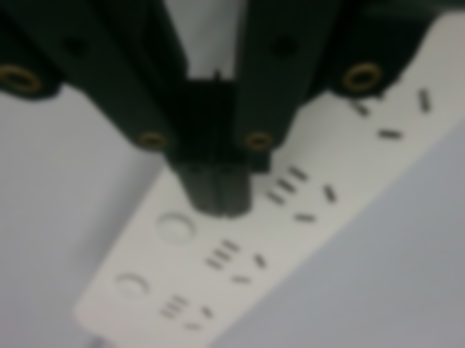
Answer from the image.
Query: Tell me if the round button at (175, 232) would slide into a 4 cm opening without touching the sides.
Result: yes
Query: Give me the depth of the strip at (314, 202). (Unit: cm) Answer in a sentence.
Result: It's 12 cm away.
